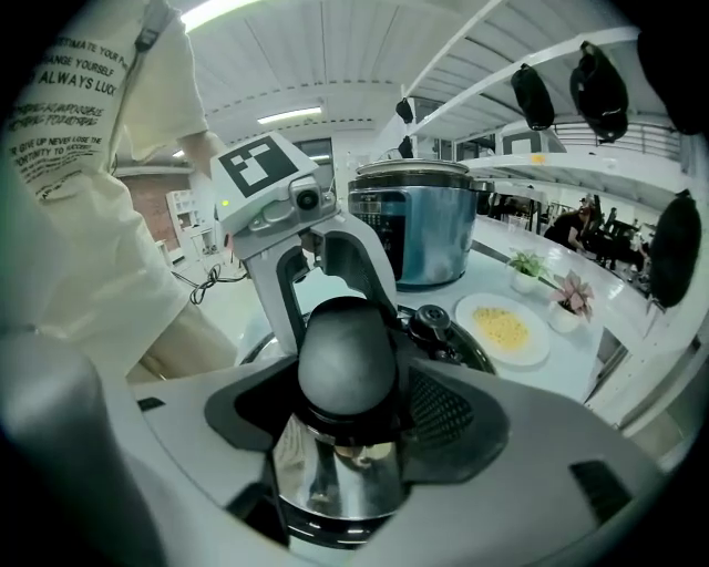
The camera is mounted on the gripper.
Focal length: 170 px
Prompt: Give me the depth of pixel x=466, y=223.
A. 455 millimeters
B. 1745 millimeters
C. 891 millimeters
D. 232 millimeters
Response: D. 232 millimeters

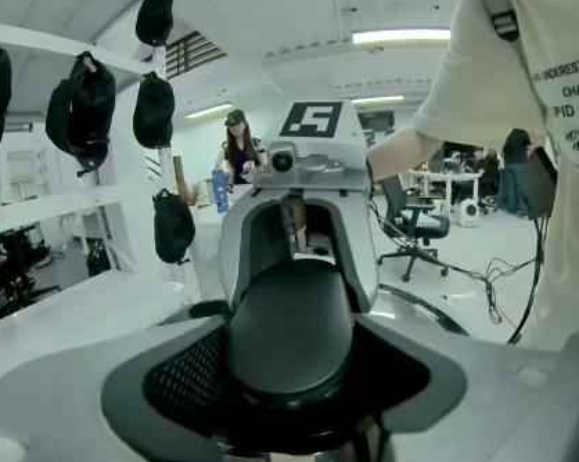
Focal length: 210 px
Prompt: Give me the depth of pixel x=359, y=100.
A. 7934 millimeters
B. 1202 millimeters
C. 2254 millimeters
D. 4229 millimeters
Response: D. 4229 millimeters

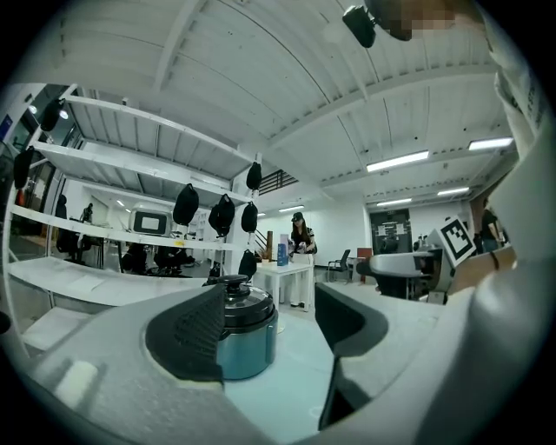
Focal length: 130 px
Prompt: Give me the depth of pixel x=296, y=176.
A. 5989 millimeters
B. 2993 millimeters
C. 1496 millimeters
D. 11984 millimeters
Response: B. 2993 millimeters

